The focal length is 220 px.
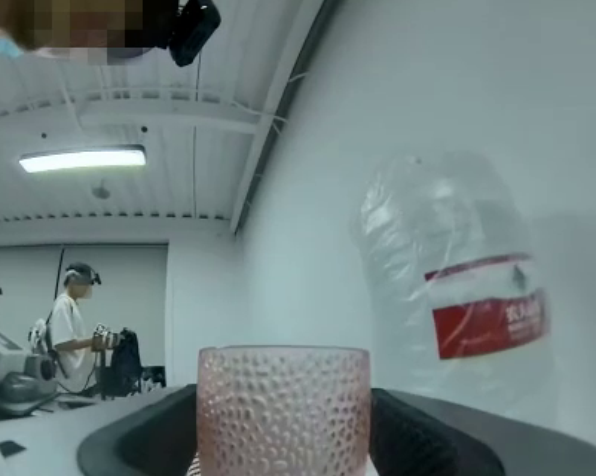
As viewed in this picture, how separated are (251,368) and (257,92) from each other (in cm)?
201.6

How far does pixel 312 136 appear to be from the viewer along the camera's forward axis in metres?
1.261

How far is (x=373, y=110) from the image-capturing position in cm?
78.8

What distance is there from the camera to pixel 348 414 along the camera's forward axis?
6.1 cm

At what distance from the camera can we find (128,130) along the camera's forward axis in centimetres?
168.3

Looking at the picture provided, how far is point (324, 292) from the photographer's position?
984 mm

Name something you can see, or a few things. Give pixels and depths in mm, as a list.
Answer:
- cup (283, 461): 50 mm

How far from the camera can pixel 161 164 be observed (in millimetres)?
2146

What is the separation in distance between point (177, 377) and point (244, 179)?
232.2cm

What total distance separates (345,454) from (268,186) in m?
2.018

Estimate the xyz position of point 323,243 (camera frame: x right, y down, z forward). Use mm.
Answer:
(118, 23, 1050)

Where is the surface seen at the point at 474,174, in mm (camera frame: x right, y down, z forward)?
(239, -94, 267)

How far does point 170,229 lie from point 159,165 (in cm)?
107.4

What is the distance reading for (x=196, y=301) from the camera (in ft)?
8.375

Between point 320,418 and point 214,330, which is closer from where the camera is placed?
point 320,418

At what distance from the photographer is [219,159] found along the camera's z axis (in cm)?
224.1

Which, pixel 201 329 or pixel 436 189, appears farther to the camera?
pixel 201 329

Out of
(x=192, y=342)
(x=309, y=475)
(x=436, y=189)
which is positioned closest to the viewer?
(x=309, y=475)
